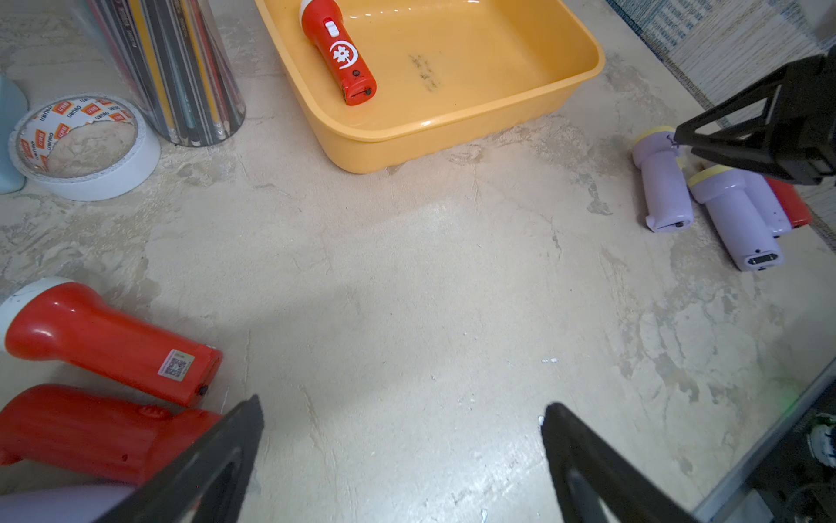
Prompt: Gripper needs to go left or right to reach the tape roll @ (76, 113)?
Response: left

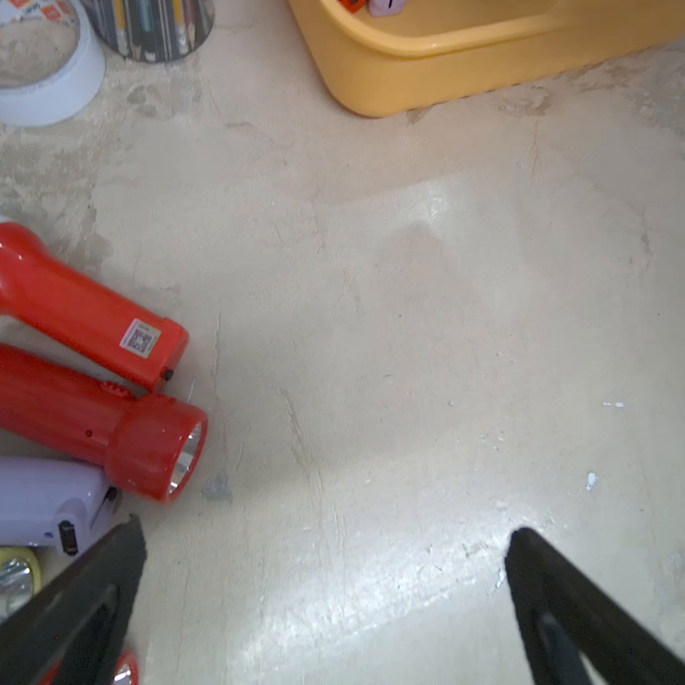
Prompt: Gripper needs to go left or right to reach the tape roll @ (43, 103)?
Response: left

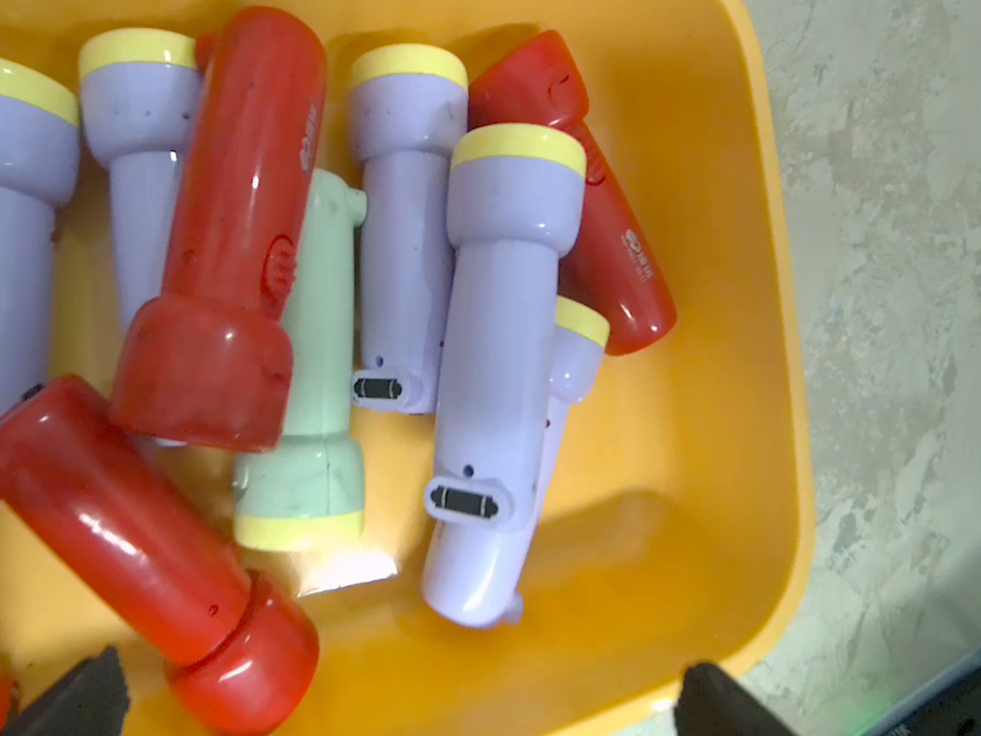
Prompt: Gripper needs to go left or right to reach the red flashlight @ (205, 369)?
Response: left

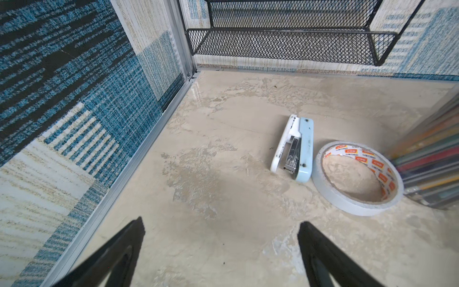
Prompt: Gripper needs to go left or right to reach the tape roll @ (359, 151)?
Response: right

